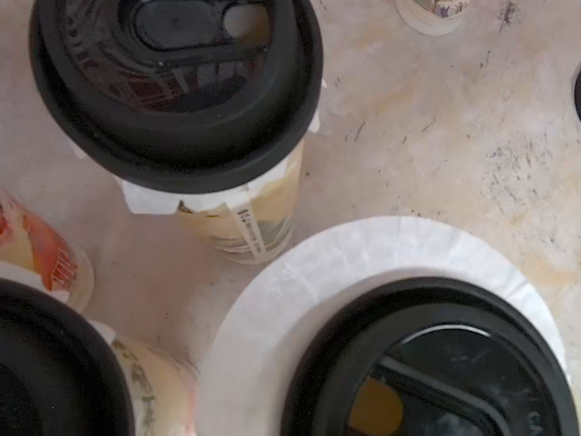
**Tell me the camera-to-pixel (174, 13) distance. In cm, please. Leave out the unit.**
15.0

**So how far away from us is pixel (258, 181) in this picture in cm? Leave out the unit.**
15.4

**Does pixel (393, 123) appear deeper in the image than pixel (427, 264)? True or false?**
True

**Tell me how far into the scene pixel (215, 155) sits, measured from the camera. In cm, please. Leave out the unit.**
14.5

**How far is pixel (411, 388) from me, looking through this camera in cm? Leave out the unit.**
10.9

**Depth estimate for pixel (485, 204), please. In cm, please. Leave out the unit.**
32.4

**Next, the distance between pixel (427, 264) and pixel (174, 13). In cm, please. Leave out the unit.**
10.4

